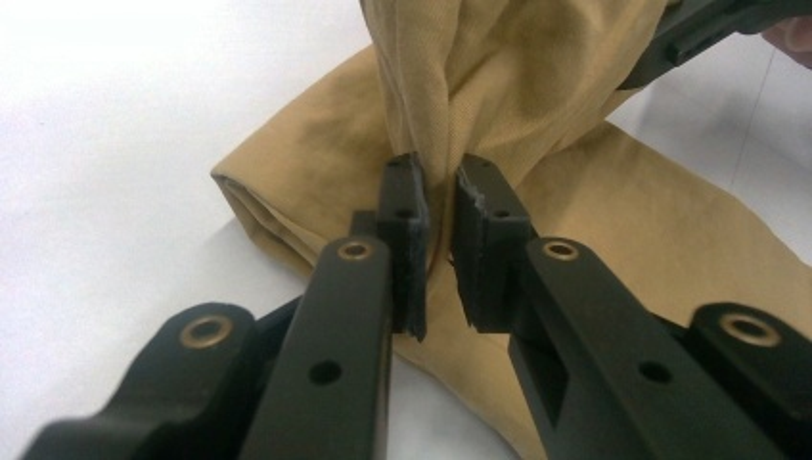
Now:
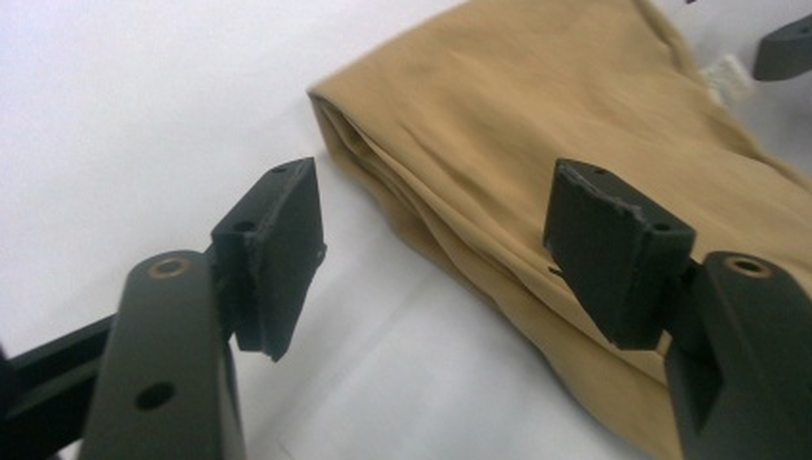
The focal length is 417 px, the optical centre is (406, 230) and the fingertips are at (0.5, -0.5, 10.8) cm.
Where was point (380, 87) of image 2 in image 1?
[283, 153]
